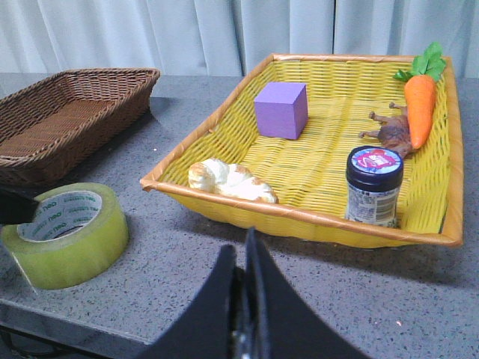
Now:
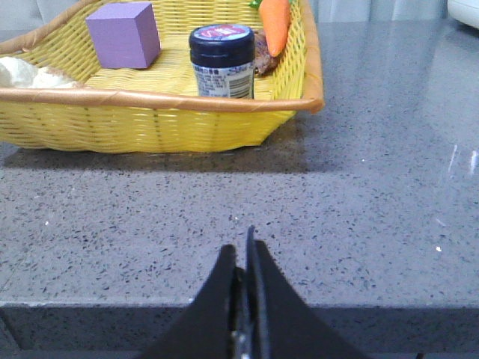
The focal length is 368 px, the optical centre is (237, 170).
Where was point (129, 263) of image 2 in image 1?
hidden
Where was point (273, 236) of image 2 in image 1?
[405, 348]
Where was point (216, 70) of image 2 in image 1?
[368, 193]
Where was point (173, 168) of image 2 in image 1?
[322, 257]
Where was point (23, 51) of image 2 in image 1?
[209, 131]
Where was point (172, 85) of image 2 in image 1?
[318, 162]
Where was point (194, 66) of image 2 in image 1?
[349, 184]
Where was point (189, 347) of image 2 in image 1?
on the gripper
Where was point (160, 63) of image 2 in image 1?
[306, 133]
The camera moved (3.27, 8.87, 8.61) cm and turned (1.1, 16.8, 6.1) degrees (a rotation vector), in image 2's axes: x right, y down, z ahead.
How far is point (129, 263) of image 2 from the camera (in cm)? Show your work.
Match in image 1: hidden, so can't triangulate
Estimated depth: about 19.9 cm
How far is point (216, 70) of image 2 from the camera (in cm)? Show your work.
Match in image 1: (368, 193)
Lens distortion: small
Without the rotation = (368, 193) rotated by (-1.1, -16.8, -6.1) degrees = (257, 191)
Parallax in y = 191 - 70 = 121 px
Pixels from centre = 191 - 170 = 21 px
Depth = (focal length * move down - pixels from centre * move ahead) / parallax = (368 * 8.87 - 21 * 8.61) / 121 = (3264.16 - 180.81) / 121 = 3083.35 / 121 = 25.5 cm
